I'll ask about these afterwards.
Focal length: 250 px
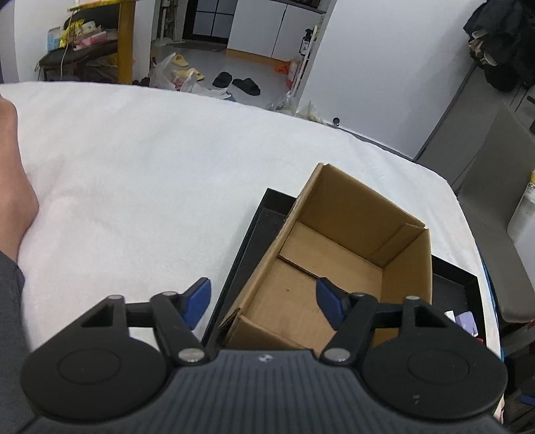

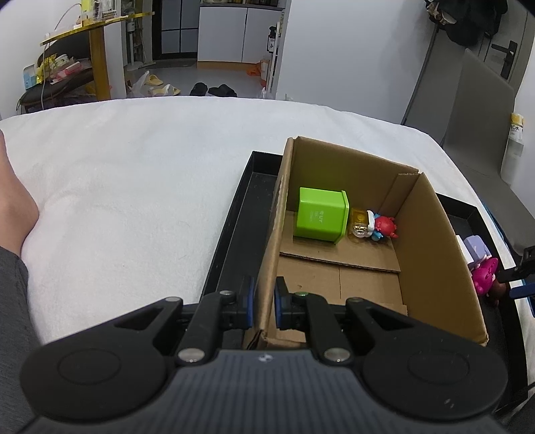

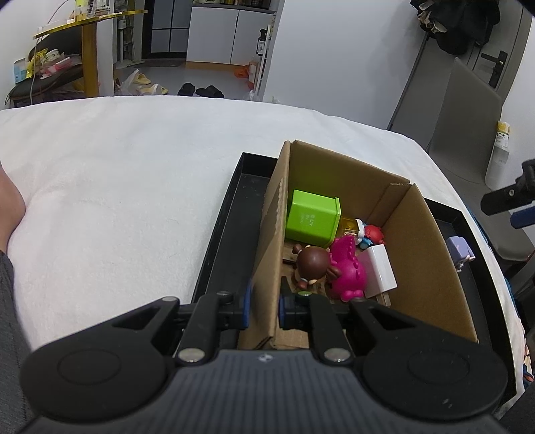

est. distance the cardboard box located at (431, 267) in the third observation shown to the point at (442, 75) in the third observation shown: 1441 mm.
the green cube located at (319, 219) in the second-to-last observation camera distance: 233 mm.
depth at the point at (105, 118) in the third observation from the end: 411 mm.
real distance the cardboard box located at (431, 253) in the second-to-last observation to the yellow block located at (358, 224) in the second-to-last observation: 91 mm.
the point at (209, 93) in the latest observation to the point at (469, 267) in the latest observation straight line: 1797 mm.
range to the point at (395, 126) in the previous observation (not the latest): 567 mm.
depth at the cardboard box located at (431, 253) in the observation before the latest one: 191 mm.
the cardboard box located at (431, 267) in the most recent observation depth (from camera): 183 mm.
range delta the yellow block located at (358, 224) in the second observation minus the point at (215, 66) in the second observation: -1935 mm.
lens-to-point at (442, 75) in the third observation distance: 939 mm.
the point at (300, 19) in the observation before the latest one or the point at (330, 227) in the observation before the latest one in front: The point at (330, 227) in the observation before the latest one.
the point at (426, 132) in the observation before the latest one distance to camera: 1197 mm.
